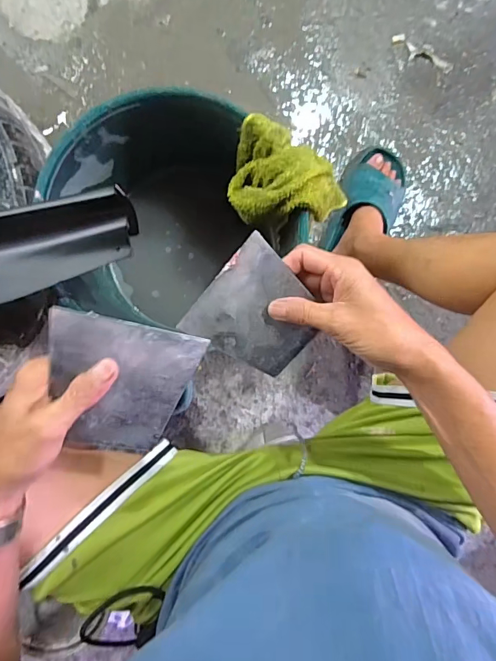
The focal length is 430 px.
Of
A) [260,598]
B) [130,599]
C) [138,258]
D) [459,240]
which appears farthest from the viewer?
[138,258]

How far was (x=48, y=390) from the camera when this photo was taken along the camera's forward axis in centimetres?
29.6

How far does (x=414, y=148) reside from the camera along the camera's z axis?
2.619ft

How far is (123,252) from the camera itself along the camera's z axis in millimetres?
438

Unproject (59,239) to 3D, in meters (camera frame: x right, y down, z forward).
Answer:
(-0.199, -0.096, 0.451)

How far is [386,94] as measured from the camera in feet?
2.57

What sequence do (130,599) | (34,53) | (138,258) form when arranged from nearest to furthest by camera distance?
(130,599), (138,258), (34,53)

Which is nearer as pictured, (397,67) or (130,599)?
(130,599)

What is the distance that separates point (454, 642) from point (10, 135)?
0.70 m

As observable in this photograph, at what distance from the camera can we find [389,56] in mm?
781

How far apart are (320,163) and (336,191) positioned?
0.157ft

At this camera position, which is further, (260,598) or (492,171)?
(492,171)

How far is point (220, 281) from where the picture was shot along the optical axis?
35.5 centimetres

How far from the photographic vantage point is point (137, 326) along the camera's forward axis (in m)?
0.30

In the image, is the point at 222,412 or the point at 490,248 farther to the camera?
the point at 222,412

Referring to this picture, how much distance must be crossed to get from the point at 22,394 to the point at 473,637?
1.009ft

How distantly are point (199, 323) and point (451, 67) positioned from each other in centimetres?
77.8

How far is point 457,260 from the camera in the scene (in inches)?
19.54

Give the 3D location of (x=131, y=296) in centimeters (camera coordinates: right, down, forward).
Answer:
(-18.6, -5.5, 68.8)

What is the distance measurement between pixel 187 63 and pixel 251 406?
650 mm

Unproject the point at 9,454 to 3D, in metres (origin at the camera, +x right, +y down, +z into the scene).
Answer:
(-0.153, 0.079, 0.282)

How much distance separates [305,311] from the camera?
0.34 metres

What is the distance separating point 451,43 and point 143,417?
891mm
